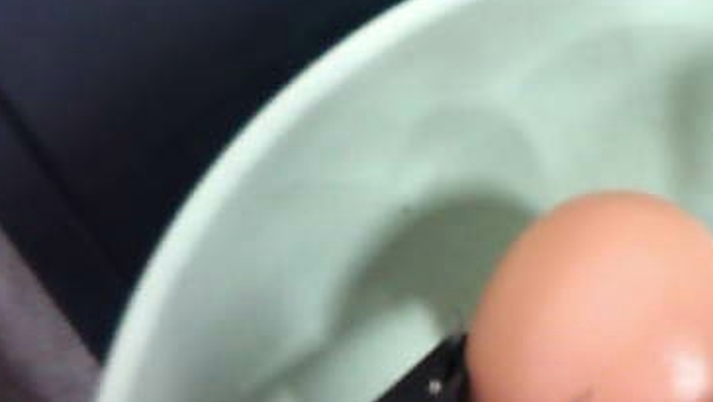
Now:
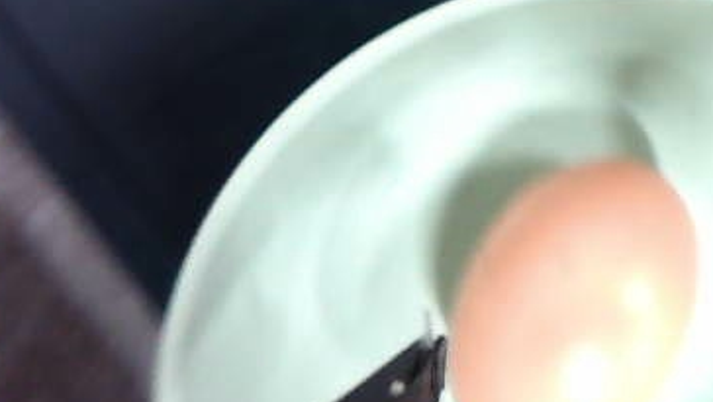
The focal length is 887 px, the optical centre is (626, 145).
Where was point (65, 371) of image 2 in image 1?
out of view
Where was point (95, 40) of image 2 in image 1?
[45, 39]
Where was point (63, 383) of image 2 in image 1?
out of view
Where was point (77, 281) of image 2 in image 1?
[15, 334]
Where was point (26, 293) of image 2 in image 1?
out of view
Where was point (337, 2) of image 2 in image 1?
out of view
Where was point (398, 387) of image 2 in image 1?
on the gripper
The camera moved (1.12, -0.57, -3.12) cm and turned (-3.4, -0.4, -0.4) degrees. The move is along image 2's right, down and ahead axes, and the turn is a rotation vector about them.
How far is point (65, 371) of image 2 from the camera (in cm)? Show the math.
In image 1: out of view, so can't triangulate
Depth ~ 17.9 cm
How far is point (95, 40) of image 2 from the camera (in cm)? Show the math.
In image 1: (45, 39)
Lens distortion: small
Corrected for the turn = (45, 39) rotated by (3.4, 0.4, 0.4) degrees = (50, -18)
Shift in y = -18 - 40 = -58 px
Pixels from centre = -18 - 145 = -163 px
Depth = (focal length * move down - pixels from centre * move ahead) / shift = (887 * (-0.57) - (-163) * (-3.12)) / (-58) = (-505.59 - 508.56) / (-58) = -1014.15 / (-58) = 17.5 cm
